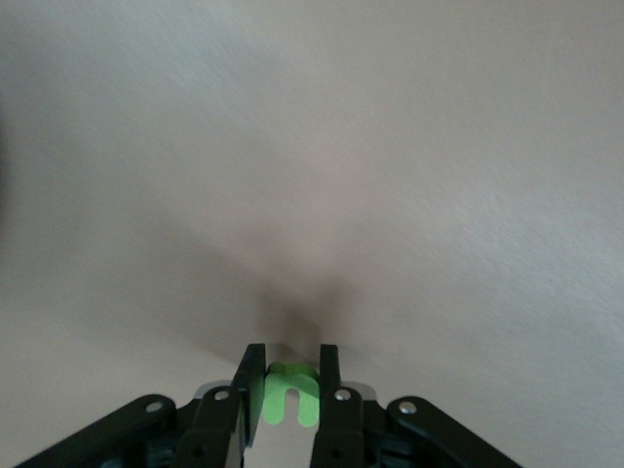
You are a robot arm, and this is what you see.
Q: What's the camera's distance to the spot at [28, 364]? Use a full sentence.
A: The z-distance from the camera to the spot at [28, 364] is 17.6 cm.
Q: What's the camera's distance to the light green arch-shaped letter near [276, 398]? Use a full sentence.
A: The z-distance from the camera to the light green arch-shaped letter near [276, 398] is 15.1 cm.
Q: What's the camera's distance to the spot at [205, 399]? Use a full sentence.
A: The z-distance from the camera to the spot at [205, 399] is 11.7 cm.
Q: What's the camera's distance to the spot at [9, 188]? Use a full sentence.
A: The z-distance from the camera to the spot at [9, 188] is 16.1 cm.
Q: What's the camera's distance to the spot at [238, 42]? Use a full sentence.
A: The z-distance from the camera to the spot at [238, 42] is 14.7 cm.
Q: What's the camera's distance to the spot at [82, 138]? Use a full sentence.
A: The z-distance from the camera to the spot at [82, 138] is 15.6 cm.
